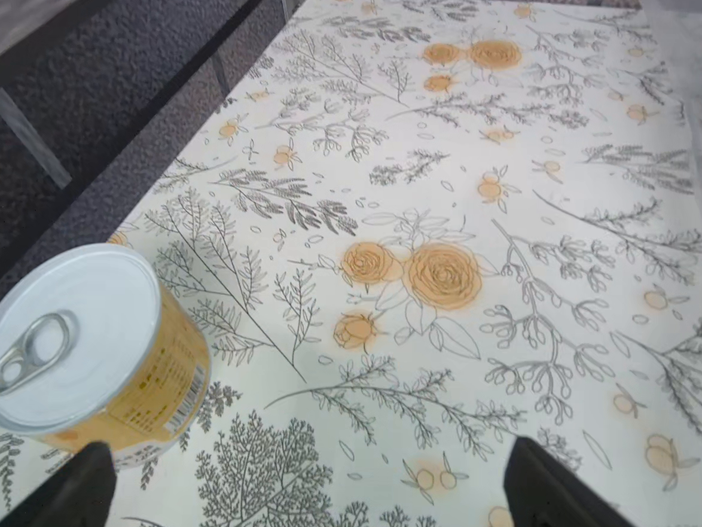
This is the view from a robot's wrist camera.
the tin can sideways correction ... 8.6 cm left
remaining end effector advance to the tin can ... 5.6 cm
